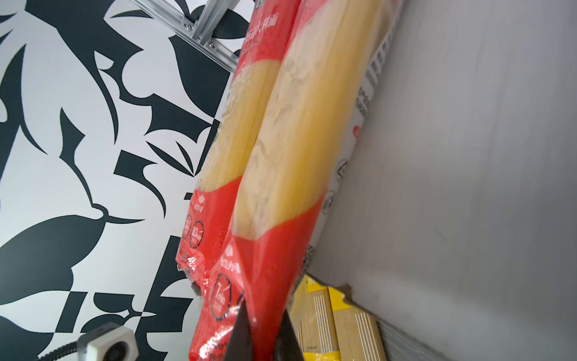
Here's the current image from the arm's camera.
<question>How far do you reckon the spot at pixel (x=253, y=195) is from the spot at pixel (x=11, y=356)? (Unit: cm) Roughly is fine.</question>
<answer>74 centimetres.</answer>
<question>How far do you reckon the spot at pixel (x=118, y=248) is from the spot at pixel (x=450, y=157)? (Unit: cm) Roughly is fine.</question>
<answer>66 centimetres.</answer>
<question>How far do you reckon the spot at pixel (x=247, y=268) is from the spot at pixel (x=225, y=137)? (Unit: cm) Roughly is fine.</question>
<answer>13 centimetres.</answer>
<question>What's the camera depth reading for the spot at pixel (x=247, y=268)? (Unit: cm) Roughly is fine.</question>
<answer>9 centimetres.</answer>
